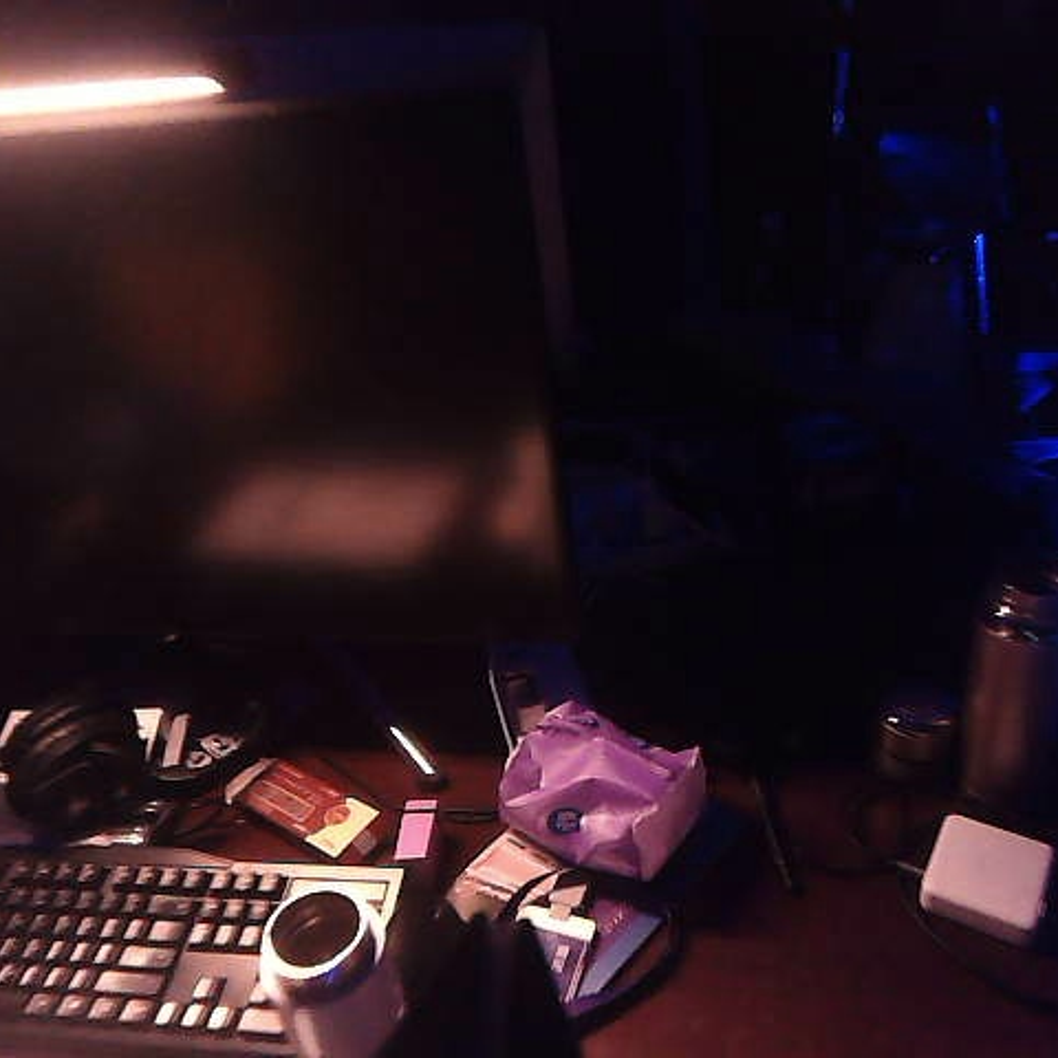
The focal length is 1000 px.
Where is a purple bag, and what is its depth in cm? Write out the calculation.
Position in the image: (596, 794)
Edge pixels: (510, 759), (690, 826)
Size in the image = √((690 − 510)² + (826 − 759)²) = 192 px
True size ≈ 14.8 cm
Depth = focal length × true size / size in the image = 1000 × 14.8 / 192 = 77.1 cm
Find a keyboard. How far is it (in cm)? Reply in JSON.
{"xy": [18, 953], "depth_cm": 73.4}
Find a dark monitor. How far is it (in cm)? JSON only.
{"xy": [210, 364], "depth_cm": 71.7}
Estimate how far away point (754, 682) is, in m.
0.953
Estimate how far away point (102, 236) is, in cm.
67.5
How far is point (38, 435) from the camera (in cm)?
77.2
